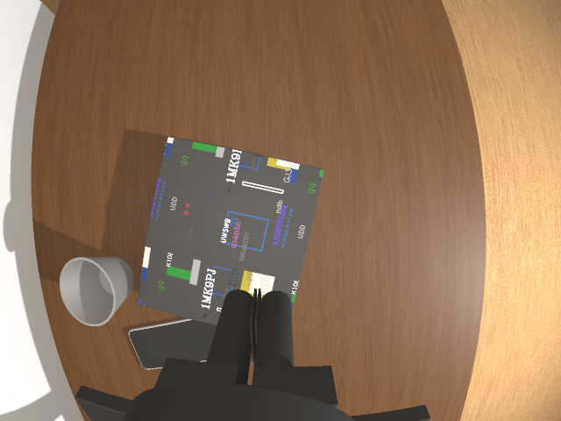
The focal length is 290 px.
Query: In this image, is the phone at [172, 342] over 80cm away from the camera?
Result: no
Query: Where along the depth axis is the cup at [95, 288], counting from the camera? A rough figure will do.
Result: ~36cm
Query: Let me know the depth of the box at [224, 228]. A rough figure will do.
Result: ~35cm
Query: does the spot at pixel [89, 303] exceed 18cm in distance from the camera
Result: yes
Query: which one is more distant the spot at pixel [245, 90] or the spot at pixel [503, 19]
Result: the spot at pixel [503, 19]
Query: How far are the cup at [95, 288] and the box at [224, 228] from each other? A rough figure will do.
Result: ~23cm
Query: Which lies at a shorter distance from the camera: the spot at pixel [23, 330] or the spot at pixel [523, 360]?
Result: the spot at pixel [23, 330]
